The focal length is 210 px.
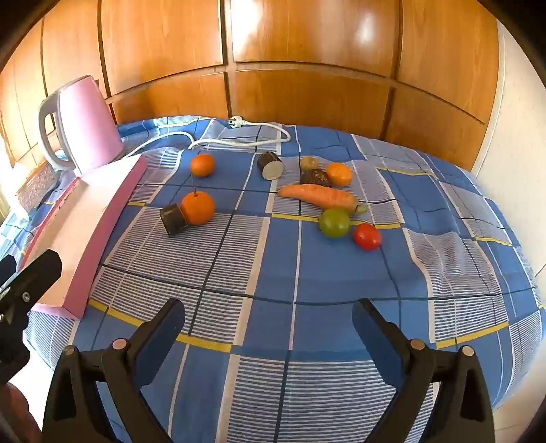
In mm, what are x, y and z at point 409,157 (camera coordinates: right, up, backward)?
(311, 175, -363)

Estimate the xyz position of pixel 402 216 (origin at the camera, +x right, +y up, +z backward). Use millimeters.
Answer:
(177, 27, -236)

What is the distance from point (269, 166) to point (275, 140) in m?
0.09

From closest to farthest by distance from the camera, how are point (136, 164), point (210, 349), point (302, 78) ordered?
point (210, 349)
point (136, 164)
point (302, 78)

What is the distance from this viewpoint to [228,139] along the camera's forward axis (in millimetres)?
366

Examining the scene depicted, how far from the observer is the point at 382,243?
209 millimetres

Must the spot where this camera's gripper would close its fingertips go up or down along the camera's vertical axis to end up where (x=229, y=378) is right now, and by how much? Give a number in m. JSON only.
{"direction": "down", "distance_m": 0.061}

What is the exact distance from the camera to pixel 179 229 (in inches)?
8.30

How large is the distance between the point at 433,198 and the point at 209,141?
392mm

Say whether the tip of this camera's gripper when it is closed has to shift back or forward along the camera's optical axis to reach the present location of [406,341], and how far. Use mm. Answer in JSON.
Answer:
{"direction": "back", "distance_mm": 67}

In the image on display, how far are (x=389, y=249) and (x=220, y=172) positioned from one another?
0.25m

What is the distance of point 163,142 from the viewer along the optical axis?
393 millimetres

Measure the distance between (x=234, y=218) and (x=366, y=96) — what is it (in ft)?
1.40

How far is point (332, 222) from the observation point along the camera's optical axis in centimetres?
20.3

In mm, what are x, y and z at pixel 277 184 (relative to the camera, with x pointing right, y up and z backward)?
(12, 74, -286)

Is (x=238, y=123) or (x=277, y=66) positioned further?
(x=238, y=123)

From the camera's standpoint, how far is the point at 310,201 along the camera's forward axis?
0.814 feet

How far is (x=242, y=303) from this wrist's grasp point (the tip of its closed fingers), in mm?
43

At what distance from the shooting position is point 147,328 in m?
0.07

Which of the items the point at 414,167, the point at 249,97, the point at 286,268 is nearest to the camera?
the point at 286,268

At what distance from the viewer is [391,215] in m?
0.24

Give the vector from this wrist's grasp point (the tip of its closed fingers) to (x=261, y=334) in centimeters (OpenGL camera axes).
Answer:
(-0.6, -3.6, -1.4)

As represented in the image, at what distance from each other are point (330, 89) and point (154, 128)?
1.482ft

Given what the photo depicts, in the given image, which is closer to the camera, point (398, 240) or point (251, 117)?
point (398, 240)

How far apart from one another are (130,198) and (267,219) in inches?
8.27

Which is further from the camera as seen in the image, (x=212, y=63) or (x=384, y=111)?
(x=384, y=111)

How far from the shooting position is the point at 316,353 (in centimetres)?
13.0
